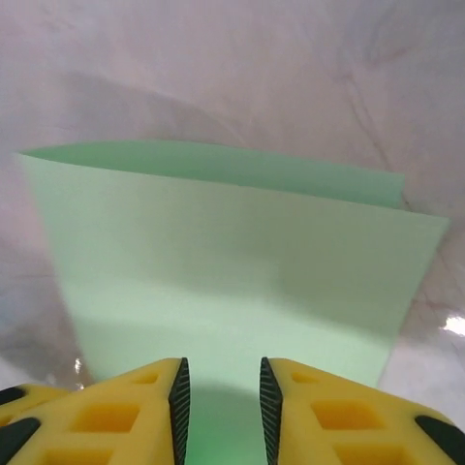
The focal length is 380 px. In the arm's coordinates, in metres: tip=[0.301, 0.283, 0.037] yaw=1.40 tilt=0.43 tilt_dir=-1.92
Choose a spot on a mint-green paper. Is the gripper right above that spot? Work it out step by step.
Mint-green paper: pixel (224, 273)
Where the gripper would land: (259, 320)
Gap right in the image ≈ -0.011 m
Gap up in the image ≈ 0.013 m
Image right, in the arm's axes = (cos(yaw), sin(yaw)) = (cos(1.40), sin(1.40)) = (0.170, 0.985)
Image up, in the arm's axes = (-sin(yaw), cos(yaw)) = (-0.985, 0.170)
Move = gap right × image right + gap up × image up = -0.011 × (0.170, 0.985) + 0.013 × (-0.985, 0.170) = (-0.015, -0.009) m
New position = tip + move = (0.301, 0.283) + (-0.015, -0.009) = (0.286, 0.274) m
Distance to move = √((-0.015)² + (-0.009)²) = 0.017 m
Lined up (within 0.02 m)? 0.017 < 0.02, so yes
